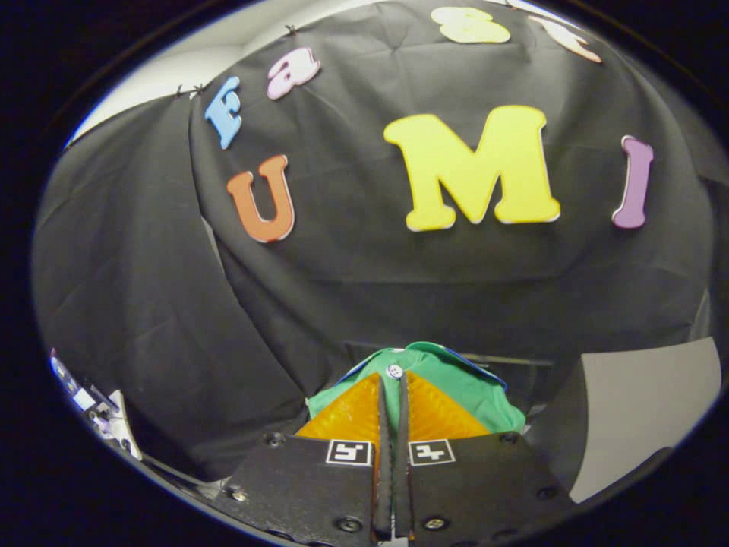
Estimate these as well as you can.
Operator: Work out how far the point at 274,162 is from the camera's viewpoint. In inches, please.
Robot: About 24.2 in.
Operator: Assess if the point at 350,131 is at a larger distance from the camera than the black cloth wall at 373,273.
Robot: No.
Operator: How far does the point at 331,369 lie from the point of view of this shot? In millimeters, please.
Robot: About 1087 mm.
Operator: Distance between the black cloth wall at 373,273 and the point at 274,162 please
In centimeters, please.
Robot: About 48.2 cm.
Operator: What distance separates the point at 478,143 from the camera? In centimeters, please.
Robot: About 39.8 cm.
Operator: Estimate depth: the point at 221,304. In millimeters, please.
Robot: About 848 mm.
